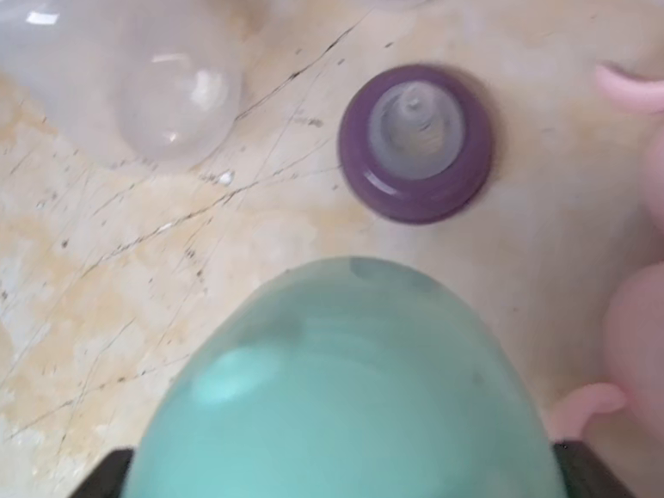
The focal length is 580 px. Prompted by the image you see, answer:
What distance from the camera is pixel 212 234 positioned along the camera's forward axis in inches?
10.28

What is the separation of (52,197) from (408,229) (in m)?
0.165

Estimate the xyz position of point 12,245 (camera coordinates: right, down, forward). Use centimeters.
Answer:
(-14.6, -0.3, 26.9)

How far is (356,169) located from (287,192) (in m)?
0.037

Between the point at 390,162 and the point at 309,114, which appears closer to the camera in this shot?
the point at 390,162

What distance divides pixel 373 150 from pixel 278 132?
53 mm

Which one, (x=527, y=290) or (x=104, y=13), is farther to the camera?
(x=527, y=290)

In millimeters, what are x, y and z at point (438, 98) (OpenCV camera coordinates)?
(46, -60, 240)

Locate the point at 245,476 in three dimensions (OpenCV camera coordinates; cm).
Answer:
(-1.0, 2.4, 7.2)

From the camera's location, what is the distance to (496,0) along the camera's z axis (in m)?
0.268

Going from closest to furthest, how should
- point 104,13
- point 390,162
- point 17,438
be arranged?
point 104,13 → point 390,162 → point 17,438

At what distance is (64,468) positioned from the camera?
0.252 meters

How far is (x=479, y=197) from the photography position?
0.253m

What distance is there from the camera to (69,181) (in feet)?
0.890

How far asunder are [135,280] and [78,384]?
0.149 ft

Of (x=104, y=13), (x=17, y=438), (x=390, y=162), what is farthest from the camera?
(x=17, y=438)

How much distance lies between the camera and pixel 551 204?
0.250 metres

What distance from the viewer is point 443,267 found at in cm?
25.0

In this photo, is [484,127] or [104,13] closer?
[104,13]

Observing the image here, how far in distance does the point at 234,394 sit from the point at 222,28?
0.237 meters

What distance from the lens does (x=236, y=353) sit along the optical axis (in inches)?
3.21

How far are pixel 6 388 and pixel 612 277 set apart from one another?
261 mm

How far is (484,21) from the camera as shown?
26.7 cm
